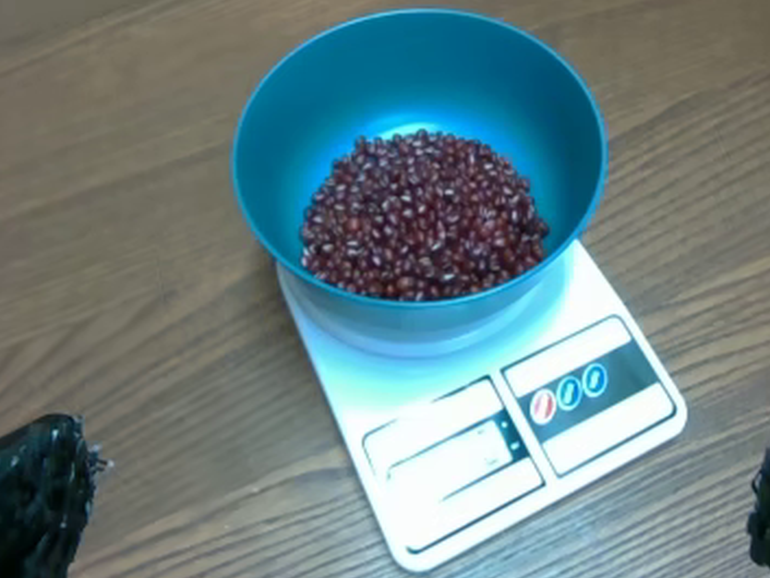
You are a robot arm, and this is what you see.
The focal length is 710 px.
Question: What's the depth of the scale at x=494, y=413 in this frame?
Answer: 331 mm

Question: What's the depth of the bowl at x=413, y=70 in this frame?
Answer: 383 mm

Question: Which side of the fingers is the scale on, and how far over?
Answer: Right: 27 mm

Question: Where does the bowl at x=413, y=70 sit laterally compared with the fingertips?
Answer: Left: 13 mm

